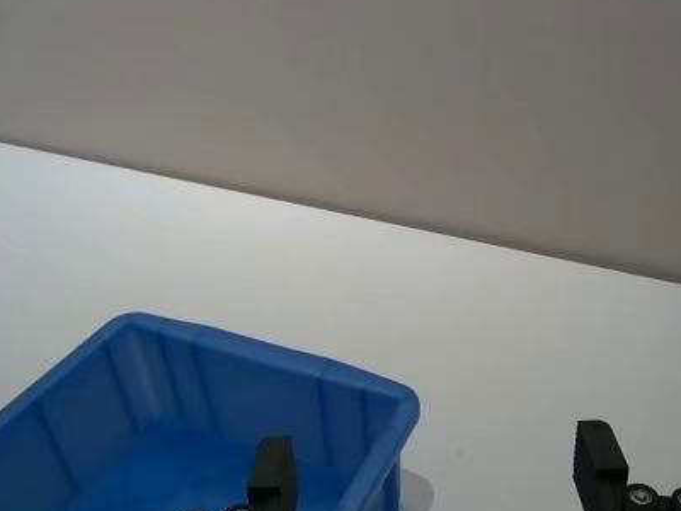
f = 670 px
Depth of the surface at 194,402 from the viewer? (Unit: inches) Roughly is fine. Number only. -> 15
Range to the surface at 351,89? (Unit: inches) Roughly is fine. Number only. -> 22
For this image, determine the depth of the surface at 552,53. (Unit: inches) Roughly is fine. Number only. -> 19
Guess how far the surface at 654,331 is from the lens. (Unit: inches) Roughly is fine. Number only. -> 18
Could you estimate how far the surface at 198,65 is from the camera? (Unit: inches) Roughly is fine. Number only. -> 25
